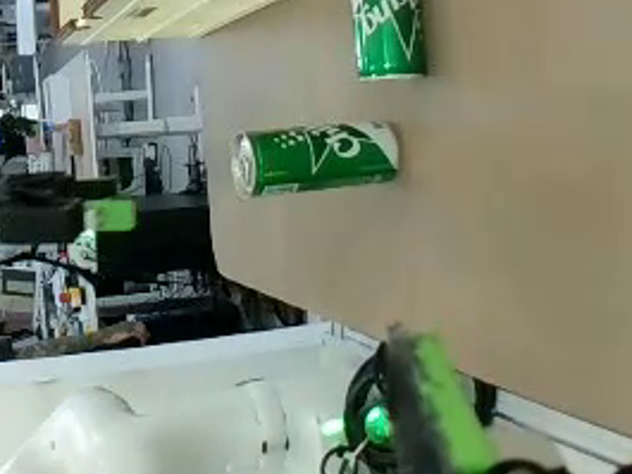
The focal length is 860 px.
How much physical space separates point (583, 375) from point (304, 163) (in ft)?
0.888

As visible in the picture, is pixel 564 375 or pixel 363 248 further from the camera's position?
pixel 363 248

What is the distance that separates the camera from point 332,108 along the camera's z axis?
2.662 ft

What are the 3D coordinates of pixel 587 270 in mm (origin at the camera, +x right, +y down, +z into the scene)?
(169, 23, 517)

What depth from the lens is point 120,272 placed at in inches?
123.65

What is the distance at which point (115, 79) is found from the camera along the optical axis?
5139mm

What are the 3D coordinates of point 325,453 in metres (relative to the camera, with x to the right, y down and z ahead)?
(0.017, 0.262, 1.021)

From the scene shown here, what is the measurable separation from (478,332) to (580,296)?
12.2 centimetres

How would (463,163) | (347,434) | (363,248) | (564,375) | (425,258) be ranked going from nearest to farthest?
(564,375) → (463,163) → (425,258) → (363,248) → (347,434)

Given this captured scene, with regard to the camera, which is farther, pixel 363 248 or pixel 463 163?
pixel 363 248

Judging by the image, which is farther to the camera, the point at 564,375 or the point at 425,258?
the point at 425,258

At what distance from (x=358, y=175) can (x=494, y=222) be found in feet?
0.450

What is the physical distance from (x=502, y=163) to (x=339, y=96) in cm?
24.9

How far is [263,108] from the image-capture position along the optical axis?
0.966m

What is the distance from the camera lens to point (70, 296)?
312.0cm

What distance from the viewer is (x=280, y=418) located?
1.021 m

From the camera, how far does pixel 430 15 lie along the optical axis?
25.13 inches

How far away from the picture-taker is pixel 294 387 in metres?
1.057

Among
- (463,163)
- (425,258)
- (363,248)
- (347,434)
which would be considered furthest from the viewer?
(347,434)

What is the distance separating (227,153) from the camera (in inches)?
43.13

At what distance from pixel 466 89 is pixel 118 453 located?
573 mm

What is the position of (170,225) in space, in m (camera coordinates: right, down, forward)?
(-0.542, -0.042, 3.183)

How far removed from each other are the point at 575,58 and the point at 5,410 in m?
1.377
